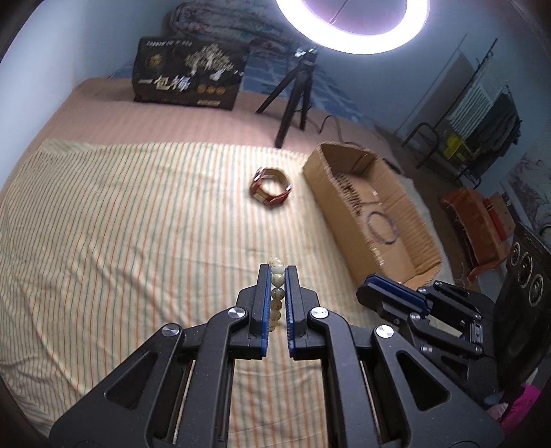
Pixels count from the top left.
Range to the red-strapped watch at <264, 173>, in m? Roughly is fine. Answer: 0.31 m
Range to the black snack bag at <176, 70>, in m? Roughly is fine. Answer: 0.30 m
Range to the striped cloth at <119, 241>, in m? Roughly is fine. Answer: 0.19 m
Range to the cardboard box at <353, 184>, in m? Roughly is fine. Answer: 0.38 m
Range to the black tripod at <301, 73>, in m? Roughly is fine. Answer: 0.31 m
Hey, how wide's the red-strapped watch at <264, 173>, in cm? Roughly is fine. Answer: 5 cm
